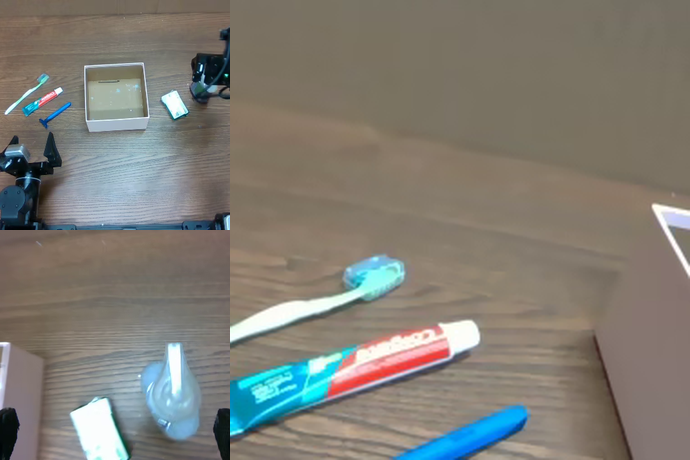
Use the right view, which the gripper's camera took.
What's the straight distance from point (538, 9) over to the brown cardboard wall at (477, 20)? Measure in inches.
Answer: 2.2 in
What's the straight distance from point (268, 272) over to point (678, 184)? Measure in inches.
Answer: 17.4 in
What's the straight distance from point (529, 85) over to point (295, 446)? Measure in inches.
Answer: 16.1 in
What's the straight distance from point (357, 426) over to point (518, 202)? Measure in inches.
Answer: 11.4 in
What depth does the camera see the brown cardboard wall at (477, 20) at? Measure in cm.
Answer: 54.1 cm
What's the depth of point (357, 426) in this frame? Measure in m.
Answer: 0.293 m
